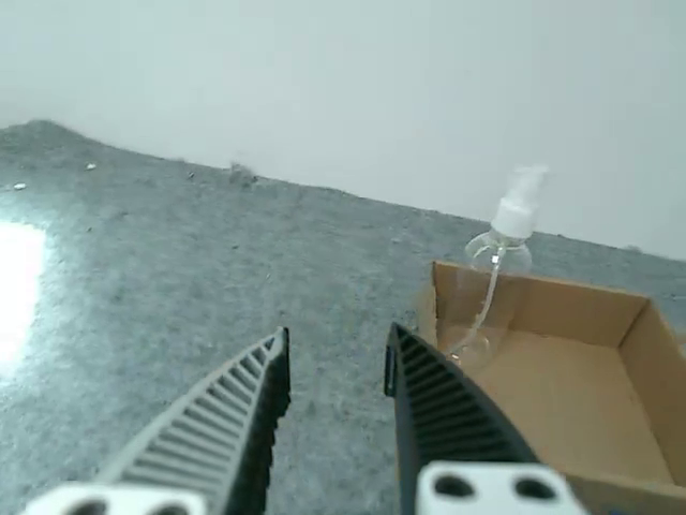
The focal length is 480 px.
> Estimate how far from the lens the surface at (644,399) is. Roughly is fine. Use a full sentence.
The camera is separated from the surface at (644,399) by 324 millimeters.
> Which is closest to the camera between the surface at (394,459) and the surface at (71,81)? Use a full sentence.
Between the surface at (394,459) and the surface at (71,81), the one closer to the camera is the surface at (394,459).
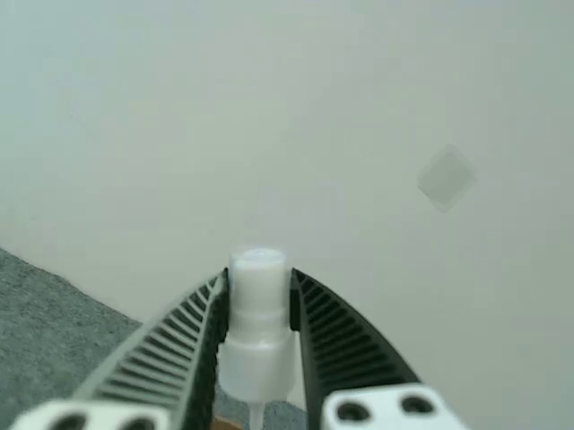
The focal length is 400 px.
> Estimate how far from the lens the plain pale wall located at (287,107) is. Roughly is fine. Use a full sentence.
The camera is separated from the plain pale wall located at (287,107) by 448 millimeters.
